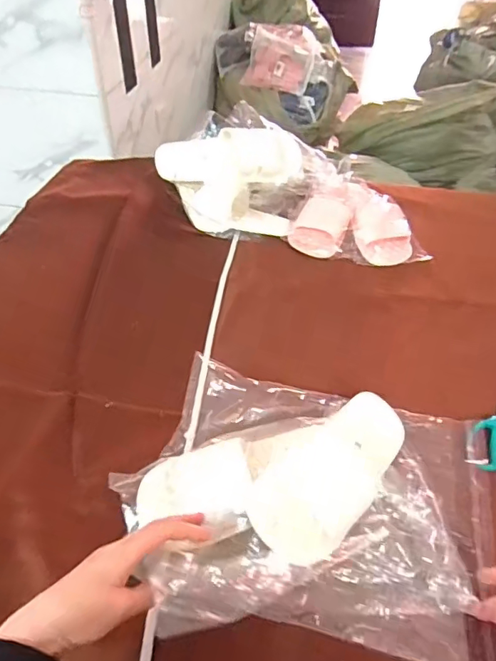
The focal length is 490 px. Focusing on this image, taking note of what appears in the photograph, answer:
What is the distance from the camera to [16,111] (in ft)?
4.93

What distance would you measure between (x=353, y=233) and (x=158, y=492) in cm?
59.6

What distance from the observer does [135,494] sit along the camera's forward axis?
53.3 centimetres

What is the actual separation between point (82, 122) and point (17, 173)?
12.09 inches

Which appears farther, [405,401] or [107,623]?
[405,401]

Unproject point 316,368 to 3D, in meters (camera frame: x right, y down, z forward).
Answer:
(0.103, 0.058, 0.741)

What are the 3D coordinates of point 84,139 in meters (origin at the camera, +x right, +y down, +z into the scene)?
(-0.513, -0.598, 1.541)

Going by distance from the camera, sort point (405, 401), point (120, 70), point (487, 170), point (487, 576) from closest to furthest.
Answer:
point (487, 576)
point (405, 401)
point (120, 70)
point (487, 170)

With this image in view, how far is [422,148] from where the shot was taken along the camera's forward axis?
6.252 ft

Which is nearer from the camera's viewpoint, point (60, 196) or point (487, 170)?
point (60, 196)

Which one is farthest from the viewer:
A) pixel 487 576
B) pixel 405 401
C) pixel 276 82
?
pixel 276 82

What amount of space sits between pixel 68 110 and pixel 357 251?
42.29 inches

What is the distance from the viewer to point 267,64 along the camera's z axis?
2323 mm

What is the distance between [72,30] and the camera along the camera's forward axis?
1.33 metres

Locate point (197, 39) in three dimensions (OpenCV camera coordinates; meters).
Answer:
(-0.227, -1.299, 2.194)

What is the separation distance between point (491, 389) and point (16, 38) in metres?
1.45

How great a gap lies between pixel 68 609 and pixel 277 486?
0.769 ft

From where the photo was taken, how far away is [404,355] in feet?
2.47

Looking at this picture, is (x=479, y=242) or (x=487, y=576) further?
(x=479, y=242)

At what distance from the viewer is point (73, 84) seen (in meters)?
1.42

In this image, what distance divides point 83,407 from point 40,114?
3.991ft

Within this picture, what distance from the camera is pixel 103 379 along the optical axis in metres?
0.68

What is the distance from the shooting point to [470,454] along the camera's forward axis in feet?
1.96
